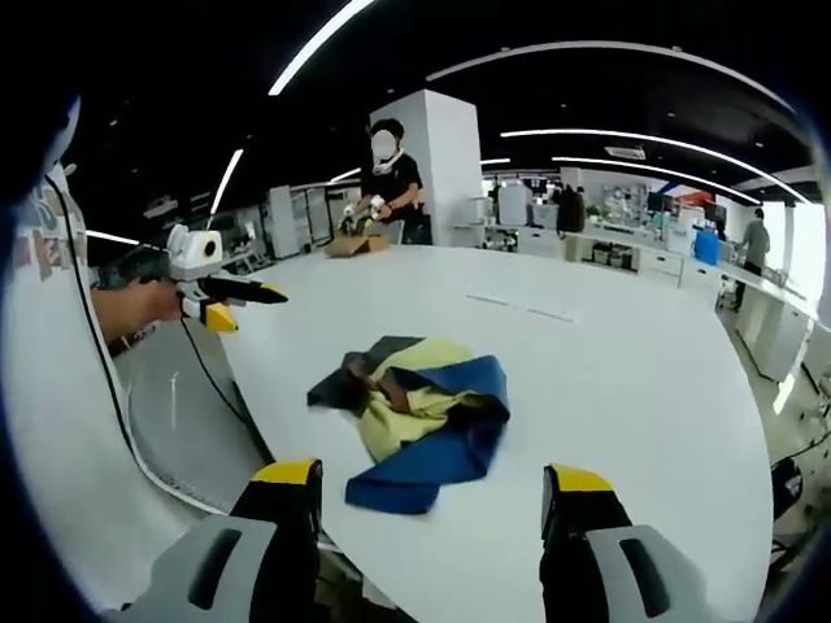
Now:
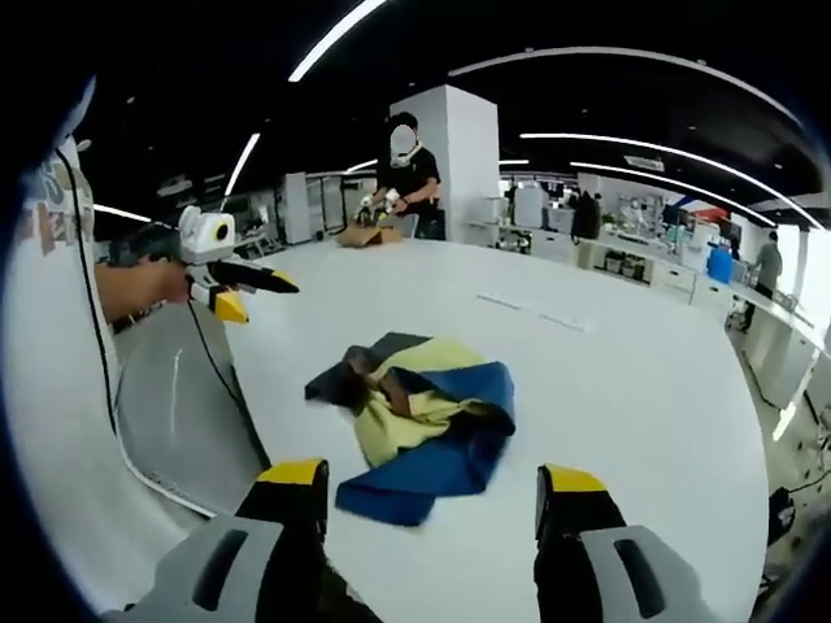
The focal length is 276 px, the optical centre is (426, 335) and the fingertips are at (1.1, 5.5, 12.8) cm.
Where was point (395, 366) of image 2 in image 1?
[392, 366]
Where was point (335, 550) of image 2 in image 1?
[349, 545]
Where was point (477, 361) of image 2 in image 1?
[469, 356]
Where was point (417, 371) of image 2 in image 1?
[413, 369]
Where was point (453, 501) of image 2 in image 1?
[457, 488]
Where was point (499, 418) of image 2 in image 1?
[494, 407]
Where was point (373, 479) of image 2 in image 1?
[379, 473]
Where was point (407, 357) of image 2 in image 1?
[403, 357]
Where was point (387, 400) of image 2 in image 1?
[387, 399]
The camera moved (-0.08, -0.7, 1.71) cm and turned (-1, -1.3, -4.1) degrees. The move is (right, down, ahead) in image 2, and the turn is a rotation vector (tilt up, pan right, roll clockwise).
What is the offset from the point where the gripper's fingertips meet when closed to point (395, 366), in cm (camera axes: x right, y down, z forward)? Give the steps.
In image 1: (392, 366)
Lens distortion: small
Without the rotation = (392, 366) rotated by (1, 1.3, 4.1) degrees = (396, 359)
Shift in y = 359 - 366 = -7 px, too small to triangulate
Depth ~ 31.9 cm
Right of the camera = (x - centre x) * depth / focal length = (395 - 426) * 31.9 / 276 = -3.6 cm
Down from the camera = (y - centre y) * depth / focal length = (366 - 335) * 31.9 / 276 = 3.6 cm
Offset = (right, down, depth) - fingertips = (-3.6, 3.6, 31.9) - (1.1, 5.5, 12.8) = (-4.7, -1.9, 19.1) cm
Between the fingers? no
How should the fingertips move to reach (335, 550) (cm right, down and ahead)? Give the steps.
In image 1: (349, 545)
Lens distortion: too large to triangulate
Depth ~ 17.0 cm
Right of the camera ~ -7.6 cm
Down from the camera ~ 18.1 cm
Offset = (right, down, depth) - fingertips = (-7.6, 18.1, 17.0) - (1.1, 5.5, 12.8) = (-8.7, 12.6, 4.2) cm
Between the fingers? no
